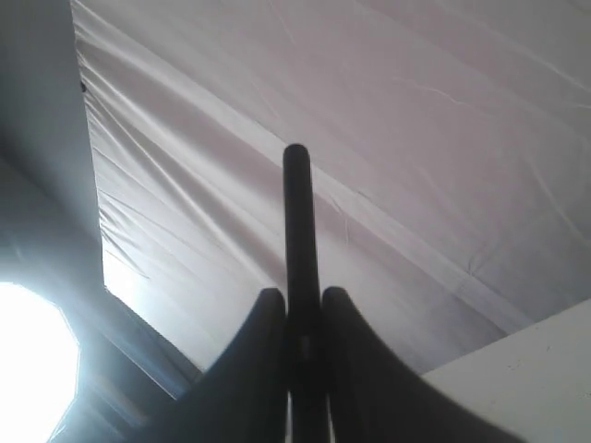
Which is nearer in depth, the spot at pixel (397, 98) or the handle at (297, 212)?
Closer: the handle at (297, 212)
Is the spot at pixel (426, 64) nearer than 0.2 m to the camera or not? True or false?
False.
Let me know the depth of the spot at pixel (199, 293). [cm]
It's 151 cm away.
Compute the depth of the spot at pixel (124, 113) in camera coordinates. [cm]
Depth: 104 cm.
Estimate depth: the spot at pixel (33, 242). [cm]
Around 295 cm.
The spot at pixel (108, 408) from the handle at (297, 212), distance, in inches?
approx 178 in
